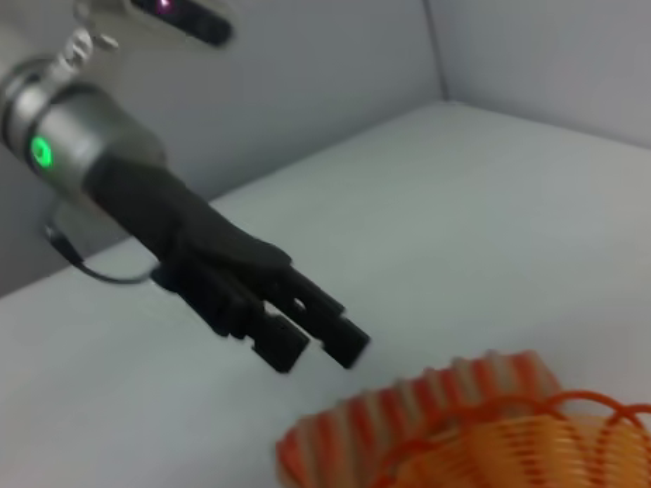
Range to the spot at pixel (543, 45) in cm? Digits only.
73.1
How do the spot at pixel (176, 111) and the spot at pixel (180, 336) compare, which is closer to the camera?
spot at pixel (180, 336)
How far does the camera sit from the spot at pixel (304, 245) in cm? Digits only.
70.0
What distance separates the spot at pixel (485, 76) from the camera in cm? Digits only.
83.6
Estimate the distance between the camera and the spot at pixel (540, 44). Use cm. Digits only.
73.4
